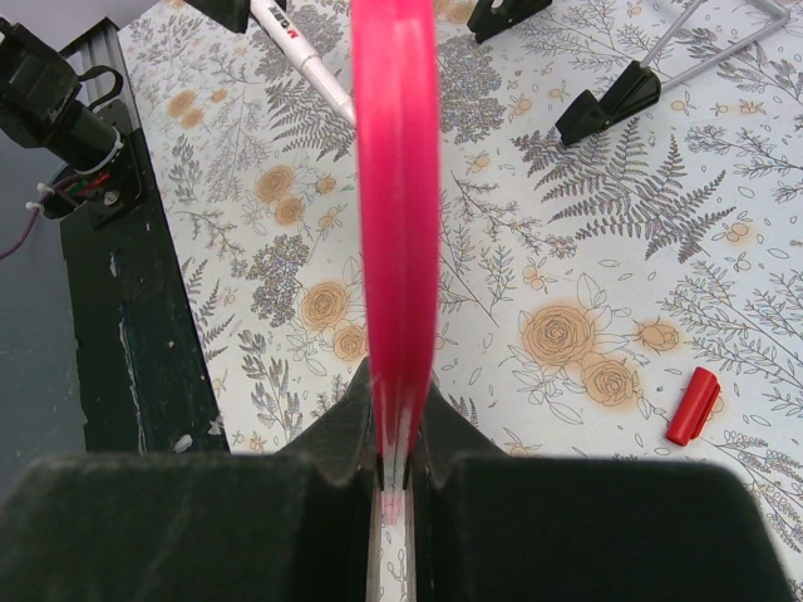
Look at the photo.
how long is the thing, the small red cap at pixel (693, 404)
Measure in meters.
0.043 meters

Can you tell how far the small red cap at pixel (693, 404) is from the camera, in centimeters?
25.6 centimeters

